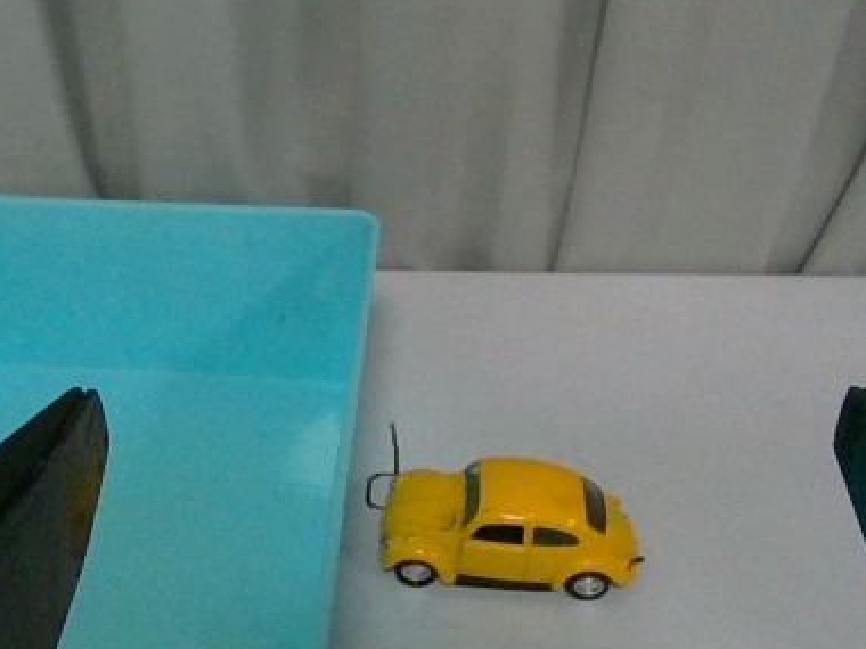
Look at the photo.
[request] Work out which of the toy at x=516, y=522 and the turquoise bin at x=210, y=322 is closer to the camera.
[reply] toy
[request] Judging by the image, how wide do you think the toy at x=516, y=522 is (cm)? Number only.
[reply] 5.2
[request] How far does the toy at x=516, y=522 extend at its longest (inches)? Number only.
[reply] 4.0
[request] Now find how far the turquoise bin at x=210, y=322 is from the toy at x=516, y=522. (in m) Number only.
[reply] 0.189
